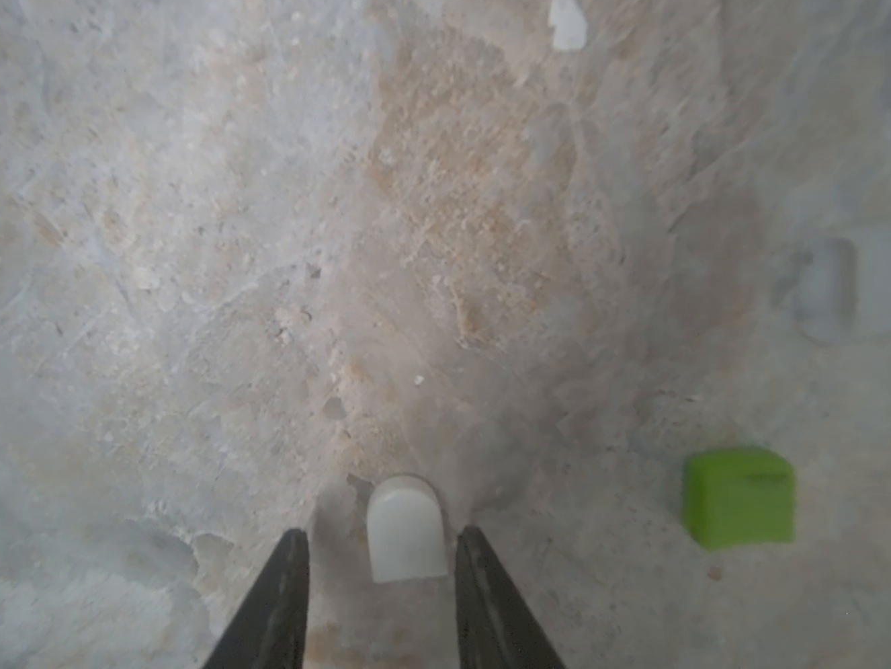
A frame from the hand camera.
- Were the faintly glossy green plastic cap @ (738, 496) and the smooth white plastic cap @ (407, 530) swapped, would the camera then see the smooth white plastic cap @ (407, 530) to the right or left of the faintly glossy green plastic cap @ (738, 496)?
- right
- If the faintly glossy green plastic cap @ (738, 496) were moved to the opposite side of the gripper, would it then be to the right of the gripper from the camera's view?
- no
